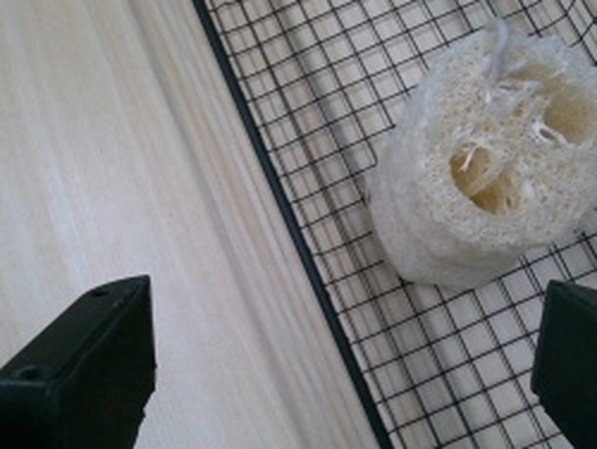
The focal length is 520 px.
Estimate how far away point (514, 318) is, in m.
0.214
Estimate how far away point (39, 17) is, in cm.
26.2
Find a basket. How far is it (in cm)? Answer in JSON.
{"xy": [325, 46], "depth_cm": 24.3}
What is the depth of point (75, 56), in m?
0.256
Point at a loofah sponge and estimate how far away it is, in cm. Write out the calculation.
Location: (488, 180)
Opposite edges: (409, 102), (577, 229)
Size in the image = sqrt((577 - 409)^2 + (229 - 102)^2) = 211 px
Physical size ≈ 5.9 cm
Distance = focal length * physical size / size in the image = 520 * 5.9 / 211 = 14.5 cm
